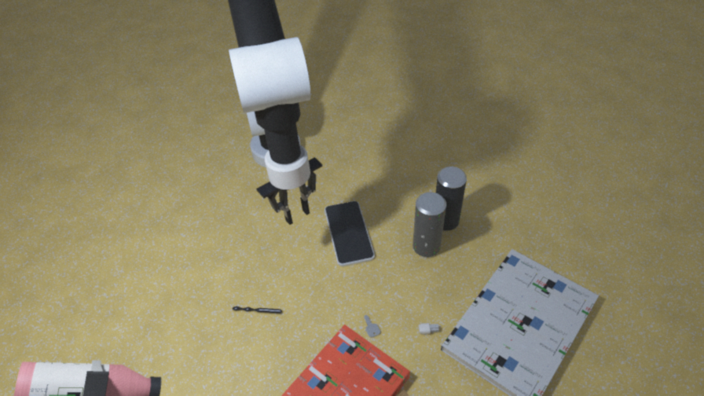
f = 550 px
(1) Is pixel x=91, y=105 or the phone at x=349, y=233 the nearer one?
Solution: The phone at x=349, y=233 is nearer.
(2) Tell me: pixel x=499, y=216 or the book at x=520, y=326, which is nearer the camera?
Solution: The book at x=520, y=326 is closer to the camera.
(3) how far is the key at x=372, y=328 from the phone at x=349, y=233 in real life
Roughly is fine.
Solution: It's about 0.21 m.
